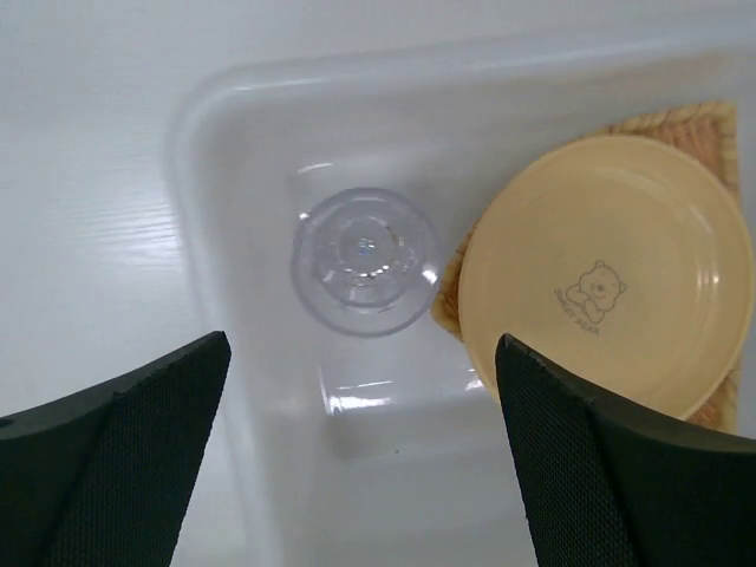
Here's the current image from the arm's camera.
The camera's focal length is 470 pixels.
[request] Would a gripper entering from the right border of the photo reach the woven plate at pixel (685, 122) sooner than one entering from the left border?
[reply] Yes
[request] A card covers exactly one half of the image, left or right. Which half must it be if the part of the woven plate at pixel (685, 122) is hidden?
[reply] Right
